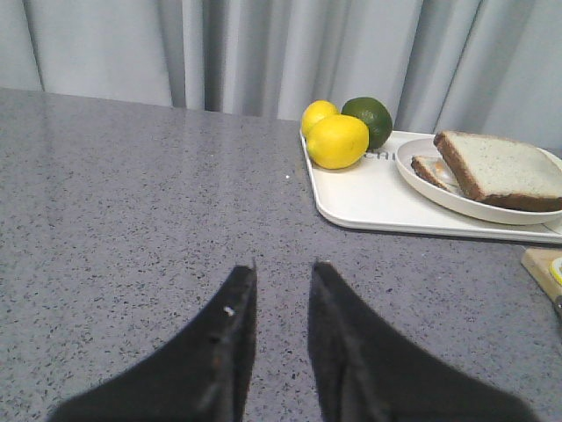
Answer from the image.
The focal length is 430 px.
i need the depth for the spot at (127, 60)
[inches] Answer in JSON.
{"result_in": 24.7}

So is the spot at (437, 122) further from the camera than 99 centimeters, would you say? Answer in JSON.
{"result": false}

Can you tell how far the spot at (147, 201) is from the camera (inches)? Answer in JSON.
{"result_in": 16.3}

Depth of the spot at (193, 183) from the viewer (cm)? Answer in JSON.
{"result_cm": 45.8}

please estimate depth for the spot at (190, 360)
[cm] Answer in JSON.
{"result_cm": 7.1}

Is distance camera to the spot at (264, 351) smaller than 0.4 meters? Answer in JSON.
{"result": true}

